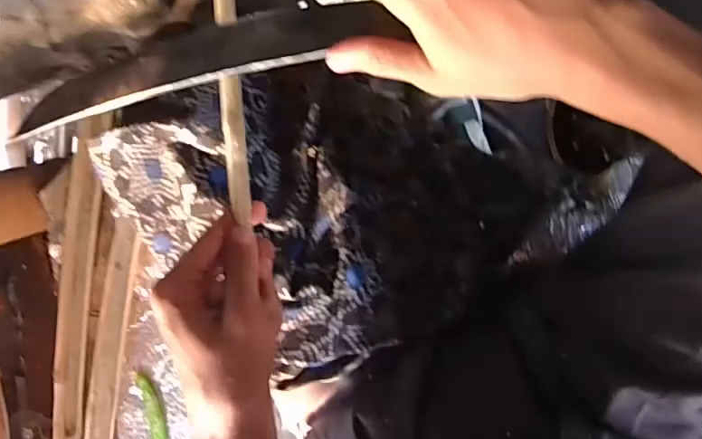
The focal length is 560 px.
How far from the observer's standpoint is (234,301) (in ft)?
0.931

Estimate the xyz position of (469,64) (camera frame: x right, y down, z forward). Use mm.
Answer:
(52, -66, 229)

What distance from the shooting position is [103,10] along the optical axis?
42.7 centimetres

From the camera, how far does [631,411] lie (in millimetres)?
344

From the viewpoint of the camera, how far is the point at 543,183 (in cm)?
49.2

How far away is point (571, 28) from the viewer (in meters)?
0.198

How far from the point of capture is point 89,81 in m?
0.324

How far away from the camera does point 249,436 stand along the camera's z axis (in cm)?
28.3

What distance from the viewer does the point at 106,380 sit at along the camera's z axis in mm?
614

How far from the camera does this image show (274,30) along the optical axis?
29.0cm
